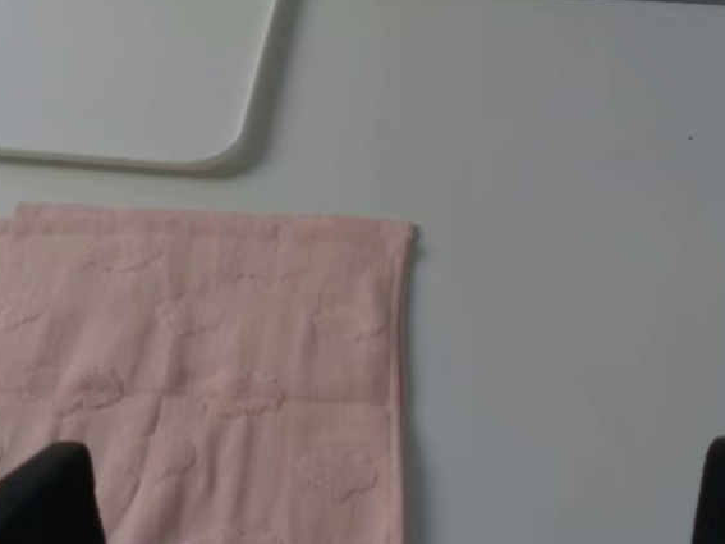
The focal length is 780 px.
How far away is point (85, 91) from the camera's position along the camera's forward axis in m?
0.545

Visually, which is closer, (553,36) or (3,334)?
(3,334)

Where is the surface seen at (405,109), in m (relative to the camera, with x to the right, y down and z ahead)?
(0.030, -0.112, 0.534)

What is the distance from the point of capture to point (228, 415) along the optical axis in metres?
0.395

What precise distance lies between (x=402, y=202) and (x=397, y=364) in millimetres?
115

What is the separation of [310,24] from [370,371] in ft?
0.996

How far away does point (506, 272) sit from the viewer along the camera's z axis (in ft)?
1.493

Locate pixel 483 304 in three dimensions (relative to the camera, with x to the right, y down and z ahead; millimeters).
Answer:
(69, 18, 441)

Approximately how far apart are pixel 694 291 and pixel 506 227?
0.371 feet

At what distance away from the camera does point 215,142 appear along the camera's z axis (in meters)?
0.518

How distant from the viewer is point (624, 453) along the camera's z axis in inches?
15.49

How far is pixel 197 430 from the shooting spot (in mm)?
390

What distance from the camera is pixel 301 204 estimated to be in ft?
1.584

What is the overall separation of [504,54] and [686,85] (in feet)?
0.423

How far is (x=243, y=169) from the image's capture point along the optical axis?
19.71 inches

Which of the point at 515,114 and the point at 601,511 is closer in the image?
the point at 601,511

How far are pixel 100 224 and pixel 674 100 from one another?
1.283 ft

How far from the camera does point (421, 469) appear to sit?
0.384m

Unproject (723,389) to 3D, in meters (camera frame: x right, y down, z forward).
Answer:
(0.191, 0.062, 0.416)

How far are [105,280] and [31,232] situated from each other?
0.061 m
